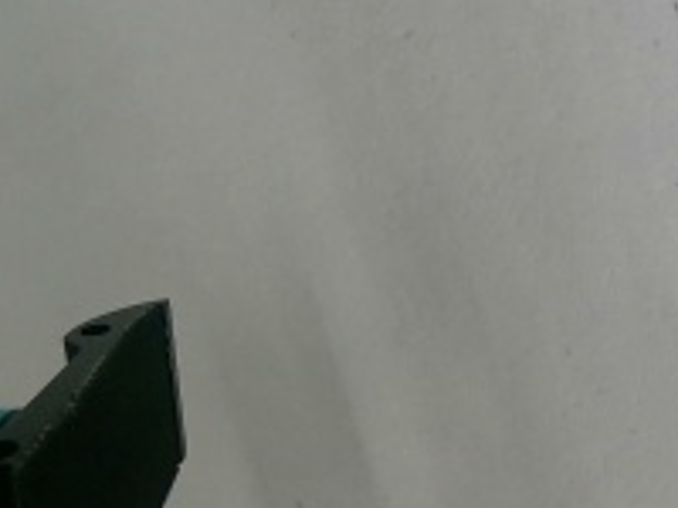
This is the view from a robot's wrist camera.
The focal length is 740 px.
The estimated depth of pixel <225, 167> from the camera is 177mm.
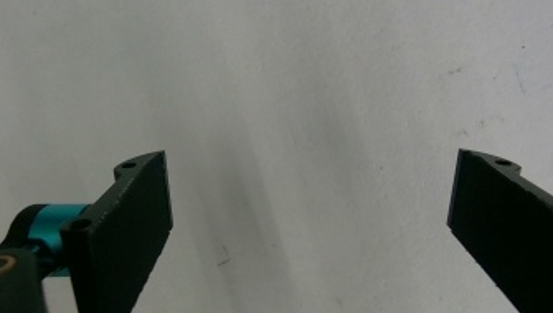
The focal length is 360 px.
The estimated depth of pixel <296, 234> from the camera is 156mm.
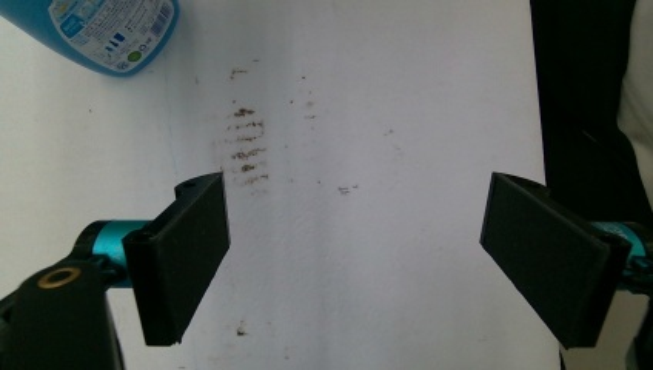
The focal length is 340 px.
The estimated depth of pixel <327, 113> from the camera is 272mm.
